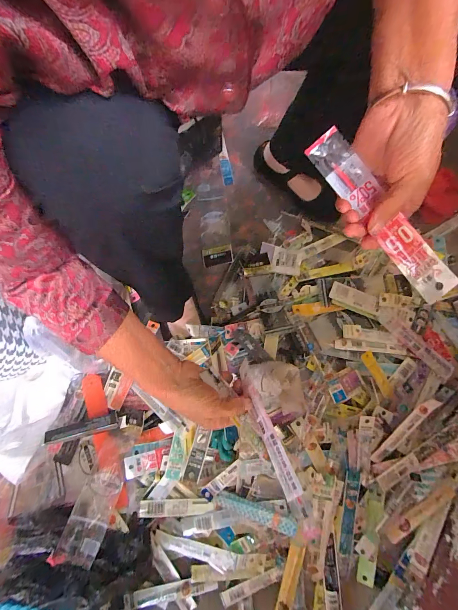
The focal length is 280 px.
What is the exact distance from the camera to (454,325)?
575 millimetres

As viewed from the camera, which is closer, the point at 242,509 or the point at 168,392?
the point at 168,392

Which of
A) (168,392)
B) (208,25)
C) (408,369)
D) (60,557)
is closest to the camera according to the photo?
(208,25)

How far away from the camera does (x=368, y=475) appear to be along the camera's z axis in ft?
1.631

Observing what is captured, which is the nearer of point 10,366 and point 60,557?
point 60,557

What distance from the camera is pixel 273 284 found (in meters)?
0.580

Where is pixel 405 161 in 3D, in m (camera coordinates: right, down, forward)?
(0.138, -0.112, 0.222)

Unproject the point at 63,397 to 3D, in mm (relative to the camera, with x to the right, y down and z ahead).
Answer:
(-315, 177, 540)

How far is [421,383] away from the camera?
1.721ft

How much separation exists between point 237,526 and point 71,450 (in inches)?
12.55

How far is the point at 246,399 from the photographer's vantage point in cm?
34.2

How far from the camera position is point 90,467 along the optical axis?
19.12 inches

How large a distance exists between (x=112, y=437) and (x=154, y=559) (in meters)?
0.209

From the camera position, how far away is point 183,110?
0.217m

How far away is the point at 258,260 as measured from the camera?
23.57 inches

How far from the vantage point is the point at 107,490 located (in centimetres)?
46.1

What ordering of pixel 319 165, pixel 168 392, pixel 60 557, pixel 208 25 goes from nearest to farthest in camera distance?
pixel 208 25
pixel 319 165
pixel 168 392
pixel 60 557

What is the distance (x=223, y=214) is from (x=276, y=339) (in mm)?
313

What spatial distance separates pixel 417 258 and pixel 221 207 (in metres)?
0.462

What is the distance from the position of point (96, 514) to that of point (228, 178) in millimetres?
702

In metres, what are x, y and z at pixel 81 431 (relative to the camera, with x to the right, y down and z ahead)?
(-0.262, 0.224, 0.502)

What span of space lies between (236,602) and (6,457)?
0.449 meters
